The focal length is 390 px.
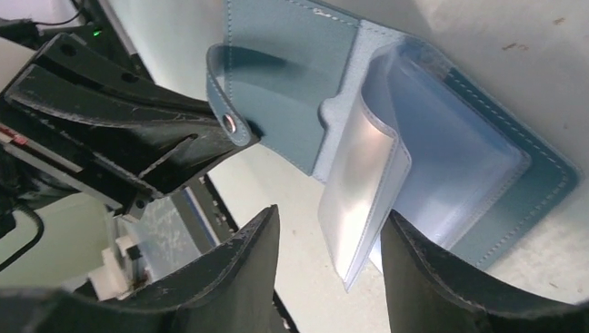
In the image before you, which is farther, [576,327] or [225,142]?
[225,142]

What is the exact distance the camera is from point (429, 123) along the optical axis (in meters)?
0.14

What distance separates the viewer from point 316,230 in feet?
0.85

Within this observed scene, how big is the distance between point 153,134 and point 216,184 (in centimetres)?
15.2

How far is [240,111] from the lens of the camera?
216mm

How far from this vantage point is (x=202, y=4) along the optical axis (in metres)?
0.29

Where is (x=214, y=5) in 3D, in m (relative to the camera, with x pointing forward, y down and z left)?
(0.277, -0.111, 0.054)

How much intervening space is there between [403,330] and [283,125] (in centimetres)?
13.0

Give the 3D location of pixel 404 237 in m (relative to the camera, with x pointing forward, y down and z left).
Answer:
(0.106, 0.020, -0.031)

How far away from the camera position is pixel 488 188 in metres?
0.13

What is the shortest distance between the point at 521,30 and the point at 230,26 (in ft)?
0.38

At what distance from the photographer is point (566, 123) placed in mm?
116

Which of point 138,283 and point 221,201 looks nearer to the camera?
point 221,201

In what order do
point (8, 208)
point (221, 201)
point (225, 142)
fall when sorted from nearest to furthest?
point (225, 142), point (8, 208), point (221, 201)

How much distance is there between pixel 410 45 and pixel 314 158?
85 millimetres

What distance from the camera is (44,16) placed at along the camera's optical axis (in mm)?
767

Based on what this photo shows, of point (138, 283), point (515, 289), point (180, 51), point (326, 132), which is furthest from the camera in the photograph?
point (138, 283)

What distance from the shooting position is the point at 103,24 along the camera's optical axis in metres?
0.49

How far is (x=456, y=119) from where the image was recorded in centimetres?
13.2

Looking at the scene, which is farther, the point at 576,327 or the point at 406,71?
the point at 406,71

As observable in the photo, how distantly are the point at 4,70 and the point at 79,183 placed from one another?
6.9cm

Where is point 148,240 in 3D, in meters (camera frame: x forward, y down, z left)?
(0.736, 0.135, 0.262)
